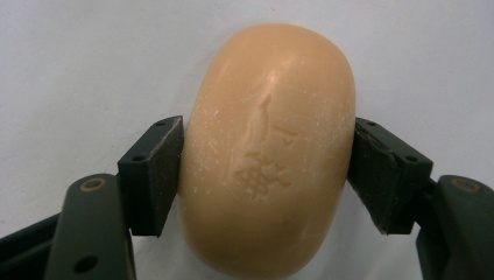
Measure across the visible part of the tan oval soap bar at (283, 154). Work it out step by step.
True span ≈ 5.6 cm
Edge pixels: (185, 135), (346, 167)
Apparent span = √((346 - 185)² + (167 - 135)²) = 164 px
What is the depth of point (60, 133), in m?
0.108
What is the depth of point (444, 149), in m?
0.111
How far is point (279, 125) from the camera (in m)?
0.076
